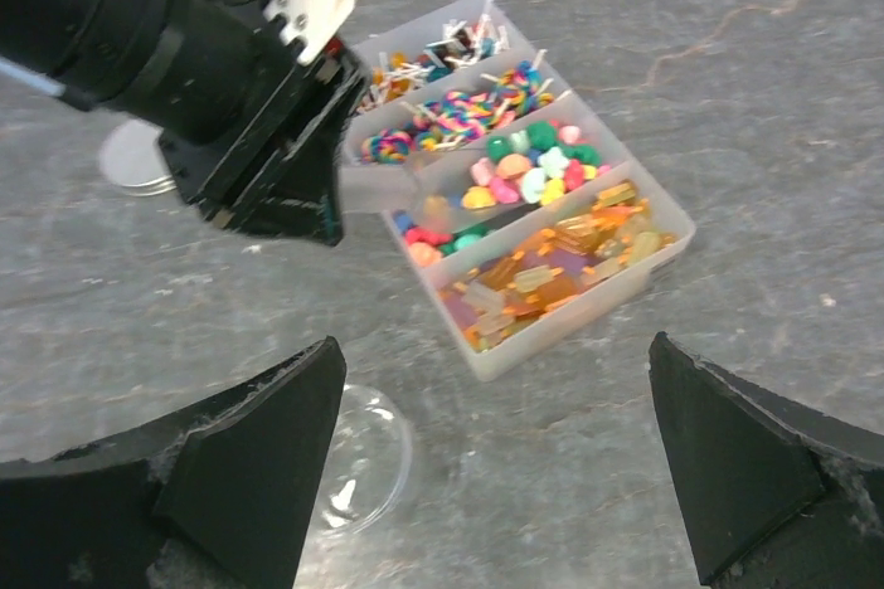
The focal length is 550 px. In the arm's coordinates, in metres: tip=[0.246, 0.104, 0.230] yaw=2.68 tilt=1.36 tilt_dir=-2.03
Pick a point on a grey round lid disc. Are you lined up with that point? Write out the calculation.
Grey round lid disc: at (135, 168)
Going straight down, the gripper lands at: (515, 472)
Error right in the picture ≈ -0.316 m
Error up in the picture ≈ 0.245 m
Picture right, in the arm's axes = (cos(yaw), sin(yaw)) = (cos(2.68), sin(2.68)) = (-0.895, 0.445)
Picture up, in the arm's axes = (-sin(yaw), cos(yaw)) = (-0.445, -0.895)
Move = error right × picture right + error up × picture up = -0.316 × (-0.895, 0.445) + 0.245 × (-0.445, -0.895) = (0.174, -0.360) m
Goal = tip + move = (0.246, 0.104) + (0.174, -0.360) = (0.420, -0.256) m
Distance to move = √(0.174² + (-0.360)²) = 0.400 m
Lined up (within 0.02 m)? 0.400 ≥ 0.02, so no
